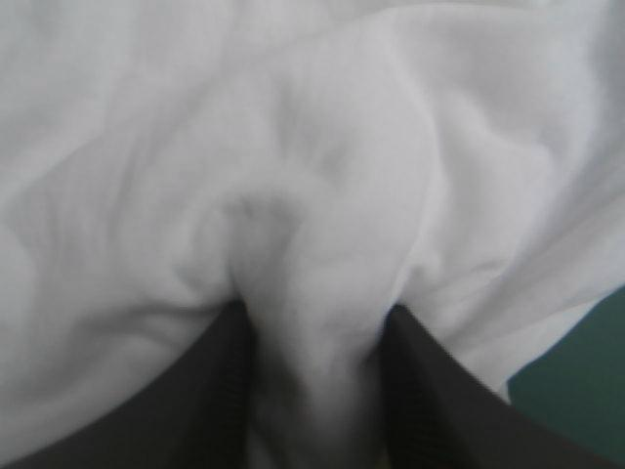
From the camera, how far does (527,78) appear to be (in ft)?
0.384

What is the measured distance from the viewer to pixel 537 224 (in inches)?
4.87

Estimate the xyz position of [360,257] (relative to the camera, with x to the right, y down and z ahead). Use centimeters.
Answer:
(1.1, 1.0, 11.0)

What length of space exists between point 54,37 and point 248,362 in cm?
8.7

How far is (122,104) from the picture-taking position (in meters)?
0.113

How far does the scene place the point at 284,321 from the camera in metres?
0.108

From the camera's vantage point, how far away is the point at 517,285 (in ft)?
0.403

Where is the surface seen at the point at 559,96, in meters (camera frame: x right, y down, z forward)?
(0.060, -0.028, 0.118)

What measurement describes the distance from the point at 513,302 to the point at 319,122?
0.066m

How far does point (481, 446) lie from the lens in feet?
0.212

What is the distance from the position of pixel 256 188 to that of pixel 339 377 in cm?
4.8

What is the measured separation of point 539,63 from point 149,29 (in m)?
0.093

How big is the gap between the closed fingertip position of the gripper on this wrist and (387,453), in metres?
0.034

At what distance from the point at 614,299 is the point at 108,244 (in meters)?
0.125

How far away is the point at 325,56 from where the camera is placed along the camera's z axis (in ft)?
0.368

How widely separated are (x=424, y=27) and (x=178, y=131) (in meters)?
0.063

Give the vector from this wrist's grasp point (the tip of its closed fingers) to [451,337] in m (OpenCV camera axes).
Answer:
(0.034, 0.000, 0.001)

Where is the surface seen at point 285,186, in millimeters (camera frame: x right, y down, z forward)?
(-6, -6, 110)

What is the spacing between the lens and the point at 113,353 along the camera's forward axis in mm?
117

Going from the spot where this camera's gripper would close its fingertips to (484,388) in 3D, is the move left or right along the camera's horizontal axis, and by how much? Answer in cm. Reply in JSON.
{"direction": "right", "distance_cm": 2.8}

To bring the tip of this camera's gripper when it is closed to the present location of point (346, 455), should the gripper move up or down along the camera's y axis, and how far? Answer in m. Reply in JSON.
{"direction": "down", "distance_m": 0.026}

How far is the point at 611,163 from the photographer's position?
12.2 centimetres
